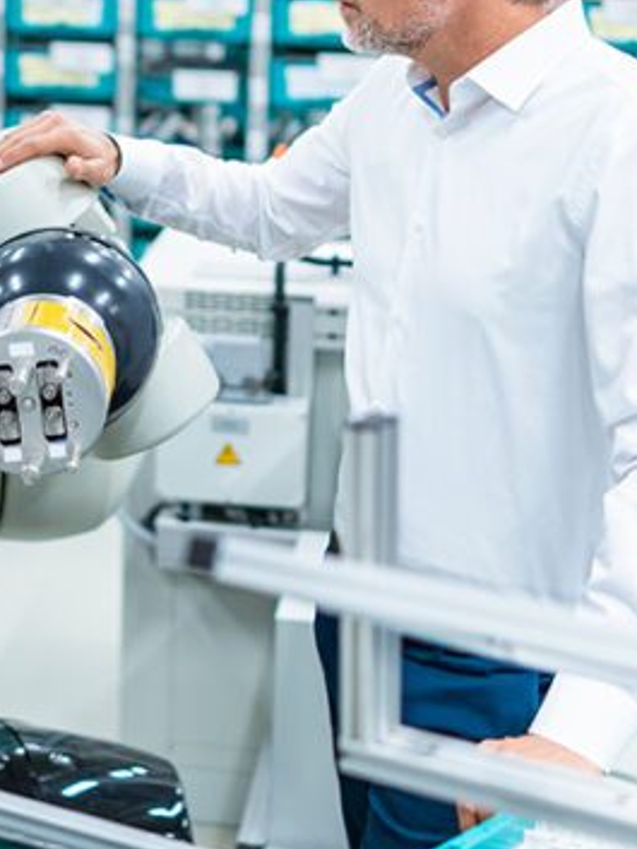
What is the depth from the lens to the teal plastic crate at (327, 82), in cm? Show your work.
Edge pixels: (272, 63), (373, 63)
True size across the line of sight ≈ 34.8 cm
Apparent size = 373 − 272 = 101 px
Focal length ≈ 2020 px
Distance from the camera = focal length × true size / apparent size = 2020 × 34.8 / 101 = 696.0 cm
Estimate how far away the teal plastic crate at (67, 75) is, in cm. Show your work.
Edge pixels: (3, 72), (117, 72)
True size across the line of sight ≈ 39.3 cm
Apparent size = 117 − 3 = 114 px
Distance from the camera = focal length × true size / apparent size = 2020 × 39.3 / 114 = 696.4 cm
